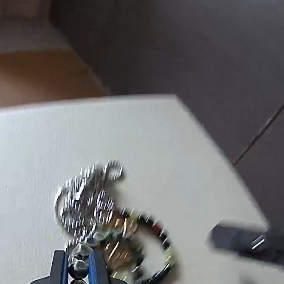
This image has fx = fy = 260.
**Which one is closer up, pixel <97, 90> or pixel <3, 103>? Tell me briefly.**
Pixel <3, 103>.

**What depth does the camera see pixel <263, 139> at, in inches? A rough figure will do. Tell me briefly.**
Approximately 23 inches.

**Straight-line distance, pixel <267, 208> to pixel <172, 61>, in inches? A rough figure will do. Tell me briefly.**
roughly 20 inches

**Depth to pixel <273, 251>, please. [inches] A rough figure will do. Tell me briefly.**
Approximately 5 inches.

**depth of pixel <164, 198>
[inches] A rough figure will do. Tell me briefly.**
Approximately 9 inches.

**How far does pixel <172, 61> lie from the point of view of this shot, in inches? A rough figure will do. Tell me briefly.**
It's about 31 inches away.

